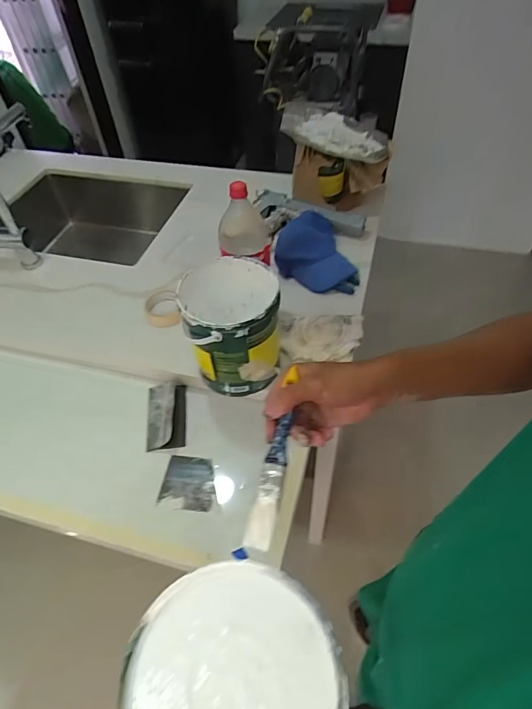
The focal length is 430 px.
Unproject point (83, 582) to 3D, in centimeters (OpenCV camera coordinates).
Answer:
(-91.1, 113.4, 214.8)

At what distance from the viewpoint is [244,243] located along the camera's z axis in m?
0.808

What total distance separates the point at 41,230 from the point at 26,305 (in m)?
0.720

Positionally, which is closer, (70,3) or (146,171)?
(146,171)

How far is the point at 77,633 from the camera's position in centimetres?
220.5

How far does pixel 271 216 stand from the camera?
43.85 inches

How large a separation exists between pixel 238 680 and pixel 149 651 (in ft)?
0.247

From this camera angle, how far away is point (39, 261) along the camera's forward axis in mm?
1104

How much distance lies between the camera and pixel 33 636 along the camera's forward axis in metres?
2.124

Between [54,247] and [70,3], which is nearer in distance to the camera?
[54,247]

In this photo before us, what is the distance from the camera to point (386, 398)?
469 millimetres

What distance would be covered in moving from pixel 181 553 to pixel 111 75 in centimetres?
254.9

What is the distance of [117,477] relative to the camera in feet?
2.534

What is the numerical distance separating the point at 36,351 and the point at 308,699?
96.3 cm

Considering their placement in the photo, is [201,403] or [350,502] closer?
[201,403]

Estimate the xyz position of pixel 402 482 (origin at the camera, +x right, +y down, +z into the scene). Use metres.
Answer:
(0.488, 0.455, 1.537)

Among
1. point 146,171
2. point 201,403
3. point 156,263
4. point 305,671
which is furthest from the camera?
point 146,171

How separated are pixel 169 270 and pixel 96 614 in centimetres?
205.9

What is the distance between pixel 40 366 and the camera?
3.185 feet

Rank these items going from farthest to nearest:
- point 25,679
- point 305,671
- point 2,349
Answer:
1. point 25,679
2. point 2,349
3. point 305,671

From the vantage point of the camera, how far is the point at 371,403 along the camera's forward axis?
0.465 metres

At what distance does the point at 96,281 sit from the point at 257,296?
46.0 cm

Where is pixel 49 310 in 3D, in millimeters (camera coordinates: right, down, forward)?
(-529, -108, 1055)
